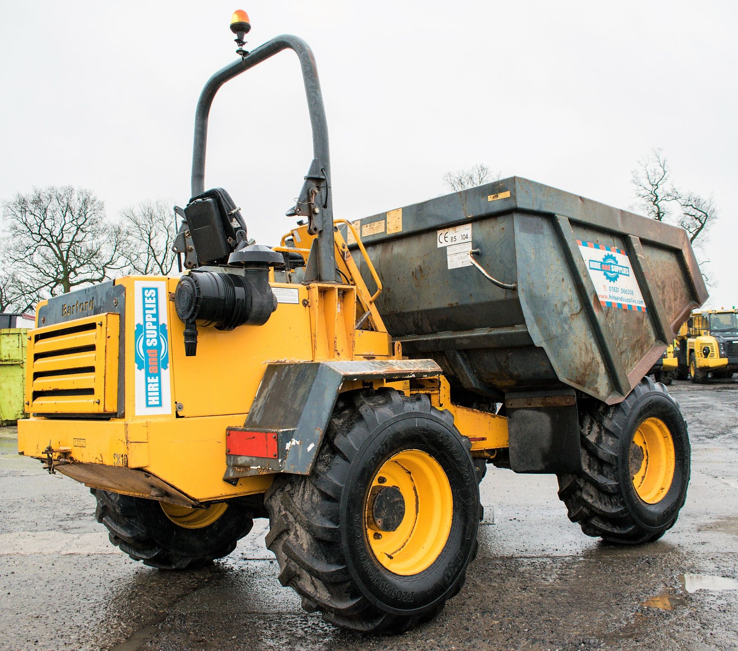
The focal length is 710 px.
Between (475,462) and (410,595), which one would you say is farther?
(475,462)

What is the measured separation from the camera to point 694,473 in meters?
8.10

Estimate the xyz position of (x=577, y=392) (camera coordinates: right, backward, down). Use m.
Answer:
(1.47, -4.96, 0.47)

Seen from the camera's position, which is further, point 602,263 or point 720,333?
point 720,333

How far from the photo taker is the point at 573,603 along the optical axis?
3.98 m

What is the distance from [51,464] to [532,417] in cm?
308

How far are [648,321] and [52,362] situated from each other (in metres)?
4.26

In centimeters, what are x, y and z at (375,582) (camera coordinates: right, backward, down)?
(3, -341, 124)

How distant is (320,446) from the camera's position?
3420 mm

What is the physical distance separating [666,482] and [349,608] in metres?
3.24

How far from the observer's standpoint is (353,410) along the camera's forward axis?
12.0 feet

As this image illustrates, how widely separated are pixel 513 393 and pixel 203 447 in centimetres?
241

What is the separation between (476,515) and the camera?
3936 mm

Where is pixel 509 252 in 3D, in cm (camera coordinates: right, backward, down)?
(87, -439, -45)

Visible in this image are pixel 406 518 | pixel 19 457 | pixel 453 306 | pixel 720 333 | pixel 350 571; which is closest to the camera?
pixel 350 571

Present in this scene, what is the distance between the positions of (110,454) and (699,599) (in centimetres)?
328

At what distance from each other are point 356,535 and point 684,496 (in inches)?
128

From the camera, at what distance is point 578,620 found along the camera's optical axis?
371 centimetres

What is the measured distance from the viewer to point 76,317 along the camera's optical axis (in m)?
3.75

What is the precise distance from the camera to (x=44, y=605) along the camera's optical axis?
13.7 feet

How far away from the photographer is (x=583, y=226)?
499 cm

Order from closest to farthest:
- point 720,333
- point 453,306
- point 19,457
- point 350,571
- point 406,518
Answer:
1. point 350,571
2. point 406,518
3. point 453,306
4. point 19,457
5. point 720,333

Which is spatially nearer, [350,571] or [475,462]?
[350,571]
